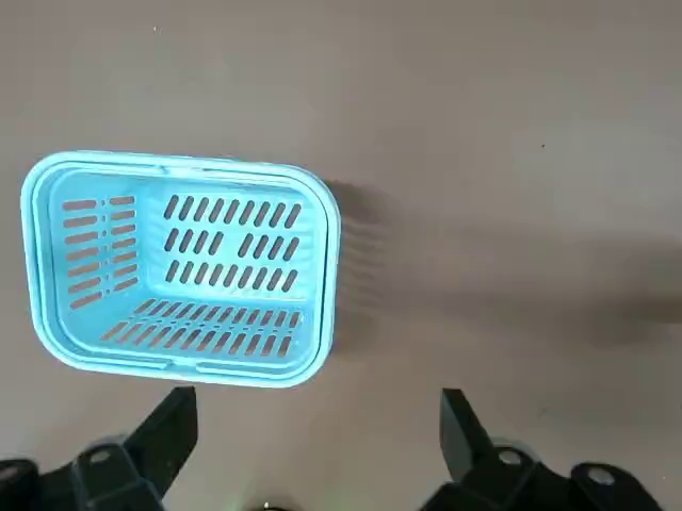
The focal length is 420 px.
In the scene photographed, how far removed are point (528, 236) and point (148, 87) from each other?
560 mm

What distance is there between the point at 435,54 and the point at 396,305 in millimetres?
342

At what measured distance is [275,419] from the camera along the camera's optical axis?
2.160ft

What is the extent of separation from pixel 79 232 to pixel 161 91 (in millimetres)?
223

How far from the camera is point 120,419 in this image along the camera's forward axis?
26.45 inches

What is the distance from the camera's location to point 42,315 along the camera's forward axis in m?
0.44

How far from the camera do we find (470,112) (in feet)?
1.78

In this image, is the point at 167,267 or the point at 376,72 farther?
the point at 167,267

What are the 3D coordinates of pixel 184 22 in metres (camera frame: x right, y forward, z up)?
(-0.206, 0.536, 0.312)

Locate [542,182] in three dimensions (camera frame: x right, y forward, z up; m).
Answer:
(0.272, 0.558, 0.107)

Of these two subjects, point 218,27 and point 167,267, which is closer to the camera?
point 218,27

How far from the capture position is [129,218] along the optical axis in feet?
1.84

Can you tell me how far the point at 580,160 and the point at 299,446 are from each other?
595 millimetres

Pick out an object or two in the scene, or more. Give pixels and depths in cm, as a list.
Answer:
- basket [321,213]: 40.4 cm

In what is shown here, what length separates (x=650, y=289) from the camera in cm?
58.2

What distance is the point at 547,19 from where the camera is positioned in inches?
20.26

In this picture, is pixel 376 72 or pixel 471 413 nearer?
pixel 471 413

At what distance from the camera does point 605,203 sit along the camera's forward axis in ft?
1.84
